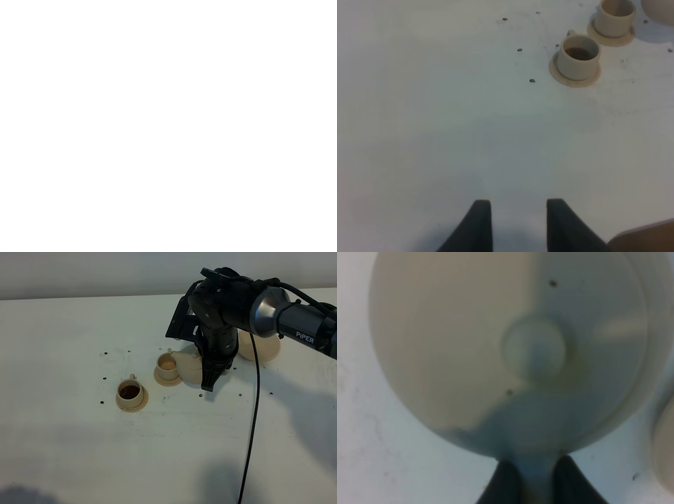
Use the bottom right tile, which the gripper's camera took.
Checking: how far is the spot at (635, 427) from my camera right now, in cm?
23.4 centimetres, roughly.
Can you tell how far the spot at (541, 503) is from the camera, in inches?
Maybe 4.1 inches.
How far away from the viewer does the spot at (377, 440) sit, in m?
Approximately 0.205 metres.
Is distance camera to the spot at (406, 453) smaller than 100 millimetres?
No
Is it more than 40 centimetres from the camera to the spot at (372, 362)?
No
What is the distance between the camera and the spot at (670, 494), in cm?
26.3 centimetres or so.
